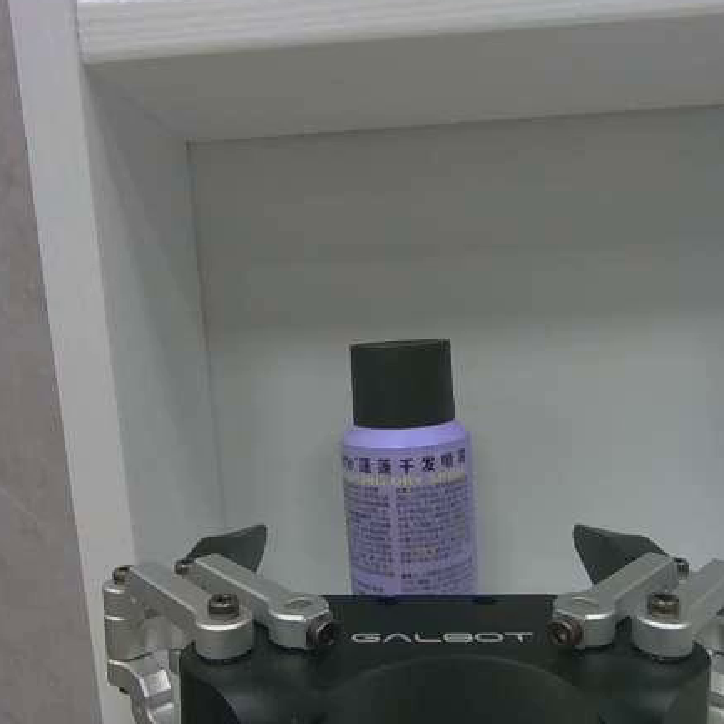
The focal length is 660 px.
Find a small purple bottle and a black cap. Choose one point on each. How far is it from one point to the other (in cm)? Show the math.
Small purple bottle: at (408, 479), depth ≈ 20.6 cm
Black cap: at (402, 378), depth ≈ 20.8 cm
Gap across the image ≈ 3.1 cm
Depth gap = 20.8 - 20.6 = 0.2 cm
Total distance = sqrt(gap across the image^2 + depth gap^2) = sqrt(3.1^2 + 0.2^2) = 3.1 cm
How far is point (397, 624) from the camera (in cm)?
13.6
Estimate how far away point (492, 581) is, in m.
0.29
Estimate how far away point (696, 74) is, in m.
0.22
